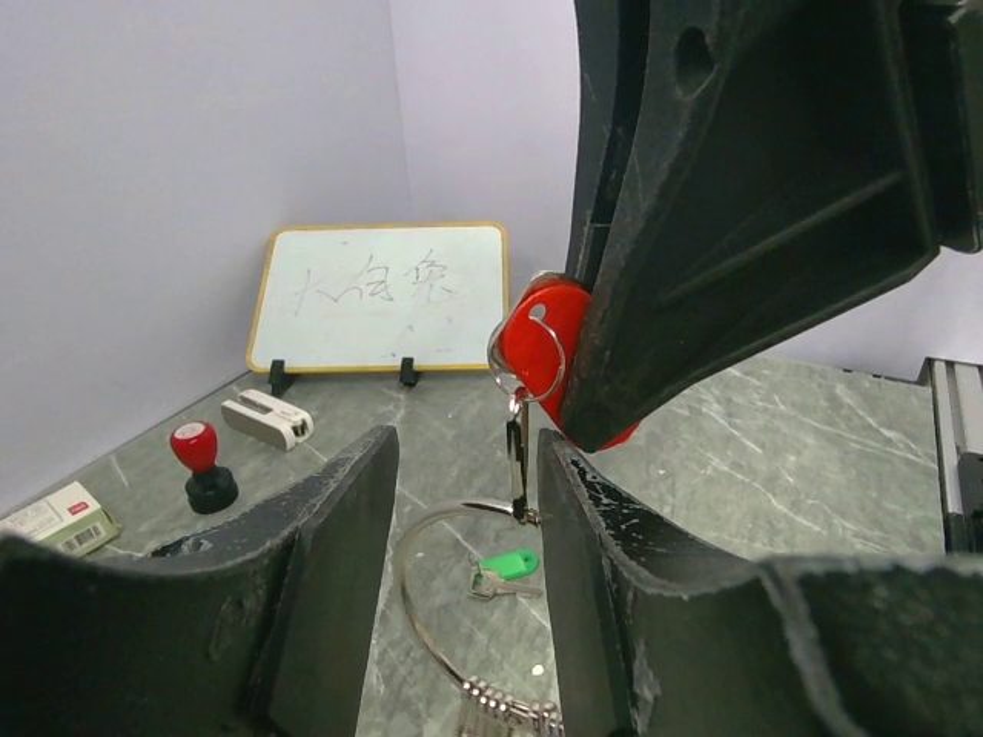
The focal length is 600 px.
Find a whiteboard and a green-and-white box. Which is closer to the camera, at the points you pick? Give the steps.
Whiteboard: at (357, 298), depth ≈ 71.7 cm
Green-and-white box: at (69, 522), depth ≈ 46.1 cm
Depths: 46.1 < 71.7
Closer to the camera: green-and-white box
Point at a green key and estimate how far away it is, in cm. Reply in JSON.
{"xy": [516, 564], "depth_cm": 44.6}
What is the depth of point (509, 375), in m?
0.129
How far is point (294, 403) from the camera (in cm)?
66.4
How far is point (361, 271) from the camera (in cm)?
73.7
